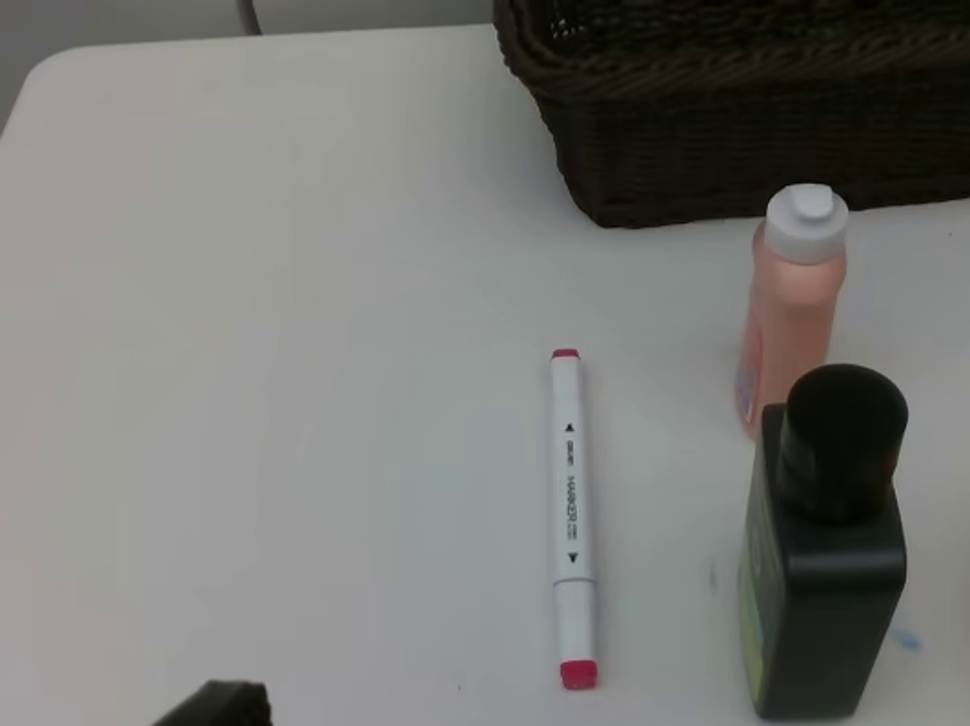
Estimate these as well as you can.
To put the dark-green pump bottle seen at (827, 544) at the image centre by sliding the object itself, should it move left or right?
left
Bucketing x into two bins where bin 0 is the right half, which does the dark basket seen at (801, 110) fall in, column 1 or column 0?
column 0
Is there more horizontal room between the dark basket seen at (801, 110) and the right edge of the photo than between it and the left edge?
no
